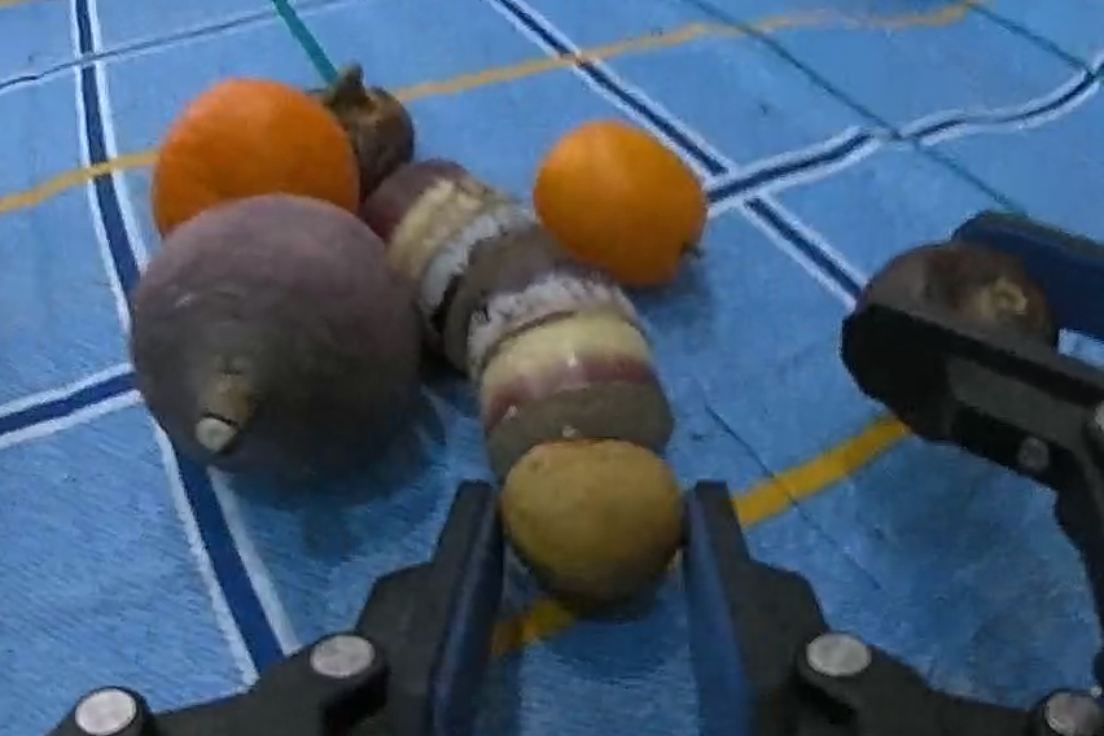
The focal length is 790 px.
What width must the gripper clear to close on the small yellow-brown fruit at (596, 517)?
Around 0.025 metres, I'd say.
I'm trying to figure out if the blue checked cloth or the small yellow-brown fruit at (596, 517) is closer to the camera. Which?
The small yellow-brown fruit is nearer the lens.
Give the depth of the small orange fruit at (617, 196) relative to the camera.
Close to 0.165 metres.
